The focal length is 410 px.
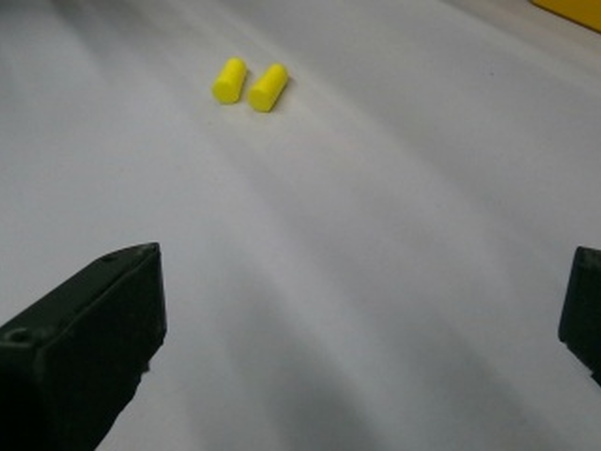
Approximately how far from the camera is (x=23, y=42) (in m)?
0.26

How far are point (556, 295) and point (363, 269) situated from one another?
61 mm

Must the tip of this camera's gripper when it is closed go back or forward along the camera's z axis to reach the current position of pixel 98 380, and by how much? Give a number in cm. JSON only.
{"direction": "back", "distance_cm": 4.9}

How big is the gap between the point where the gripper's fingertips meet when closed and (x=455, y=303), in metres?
0.04

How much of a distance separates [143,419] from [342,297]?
71 mm

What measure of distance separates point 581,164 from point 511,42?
0.258 ft

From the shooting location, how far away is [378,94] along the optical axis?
0.18 metres

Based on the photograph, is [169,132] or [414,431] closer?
[414,431]

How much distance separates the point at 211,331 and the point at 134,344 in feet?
0.21

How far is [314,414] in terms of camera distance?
0.383 feet

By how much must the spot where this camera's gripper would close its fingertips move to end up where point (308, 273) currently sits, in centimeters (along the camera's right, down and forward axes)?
(-1.1, 1.0, 3.0)

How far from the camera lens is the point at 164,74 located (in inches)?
8.67

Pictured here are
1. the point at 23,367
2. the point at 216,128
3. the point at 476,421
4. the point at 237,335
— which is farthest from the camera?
the point at 216,128

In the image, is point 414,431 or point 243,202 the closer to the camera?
point 414,431

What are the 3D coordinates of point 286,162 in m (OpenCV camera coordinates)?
(-0.006, -0.026, 0.171)

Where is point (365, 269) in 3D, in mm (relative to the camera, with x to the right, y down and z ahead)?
(22, 15, 139)

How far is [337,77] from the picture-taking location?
0.645 feet

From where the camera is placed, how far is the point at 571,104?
16.4 centimetres

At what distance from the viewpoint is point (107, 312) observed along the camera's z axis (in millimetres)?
65

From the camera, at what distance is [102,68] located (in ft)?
0.76

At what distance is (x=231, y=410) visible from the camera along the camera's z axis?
0.397 ft

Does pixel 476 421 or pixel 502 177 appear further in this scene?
pixel 502 177

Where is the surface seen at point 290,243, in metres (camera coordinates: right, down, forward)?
(-0.004, 0.006, 0.150)

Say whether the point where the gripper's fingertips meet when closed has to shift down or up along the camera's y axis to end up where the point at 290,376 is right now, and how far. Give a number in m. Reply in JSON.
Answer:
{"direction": "down", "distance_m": 0.039}

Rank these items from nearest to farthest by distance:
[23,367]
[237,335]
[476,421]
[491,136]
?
[23,367] → [476,421] → [237,335] → [491,136]

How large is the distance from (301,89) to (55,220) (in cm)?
12.3
